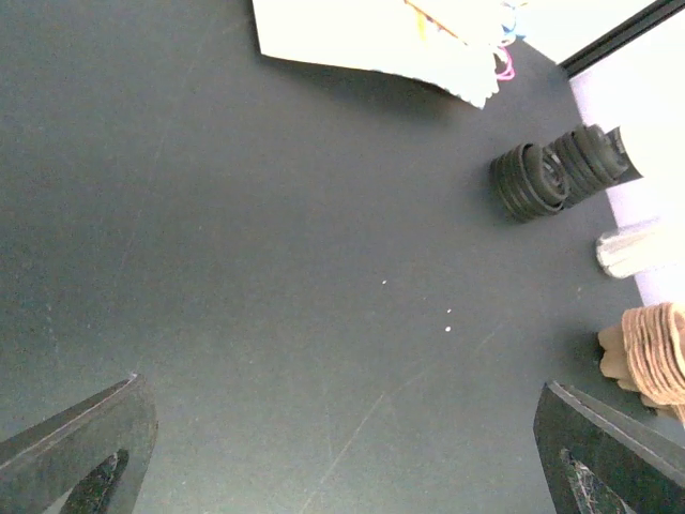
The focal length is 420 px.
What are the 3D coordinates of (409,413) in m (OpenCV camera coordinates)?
(0.049, 0.117, 0.319)

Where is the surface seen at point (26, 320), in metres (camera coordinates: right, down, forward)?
(-0.151, 0.029, 0.196)

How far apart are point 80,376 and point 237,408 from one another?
0.272ft

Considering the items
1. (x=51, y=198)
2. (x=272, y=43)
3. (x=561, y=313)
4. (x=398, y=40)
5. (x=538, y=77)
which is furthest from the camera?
(x=538, y=77)

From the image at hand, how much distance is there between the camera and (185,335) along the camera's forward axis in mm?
238

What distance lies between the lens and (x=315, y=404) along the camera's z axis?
274mm

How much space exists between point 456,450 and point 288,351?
170 mm

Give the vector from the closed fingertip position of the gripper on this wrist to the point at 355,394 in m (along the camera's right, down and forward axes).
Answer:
(0.007, 0.062, 0.200)

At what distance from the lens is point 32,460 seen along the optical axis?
60mm

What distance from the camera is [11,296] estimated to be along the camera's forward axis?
19.6cm

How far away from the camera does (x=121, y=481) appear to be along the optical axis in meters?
0.082

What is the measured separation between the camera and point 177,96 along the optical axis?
280mm

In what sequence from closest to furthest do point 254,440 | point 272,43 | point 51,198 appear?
1. point 51,198
2. point 254,440
3. point 272,43

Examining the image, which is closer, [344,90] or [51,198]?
[51,198]

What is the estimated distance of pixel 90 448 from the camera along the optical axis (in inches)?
2.86

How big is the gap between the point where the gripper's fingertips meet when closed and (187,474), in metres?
0.168

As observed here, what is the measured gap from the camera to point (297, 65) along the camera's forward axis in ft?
1.172

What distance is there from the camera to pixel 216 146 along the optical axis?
0.286 metres

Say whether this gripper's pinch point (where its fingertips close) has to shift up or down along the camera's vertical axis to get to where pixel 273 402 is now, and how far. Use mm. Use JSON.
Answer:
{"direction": "down", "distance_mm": 54}

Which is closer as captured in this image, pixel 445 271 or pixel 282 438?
pixel 282 438

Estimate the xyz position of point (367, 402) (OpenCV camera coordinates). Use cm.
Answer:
(1.6, 10.1, 29.9)

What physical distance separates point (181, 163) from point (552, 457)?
0.255m

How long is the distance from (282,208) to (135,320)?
12.5cm

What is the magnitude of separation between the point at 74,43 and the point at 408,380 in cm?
31.8

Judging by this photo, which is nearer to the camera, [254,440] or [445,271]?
[254,440]

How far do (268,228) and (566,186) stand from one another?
38.4 cm

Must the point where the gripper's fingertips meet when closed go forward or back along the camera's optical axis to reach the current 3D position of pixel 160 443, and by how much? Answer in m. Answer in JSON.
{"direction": "forward", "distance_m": 0.119}
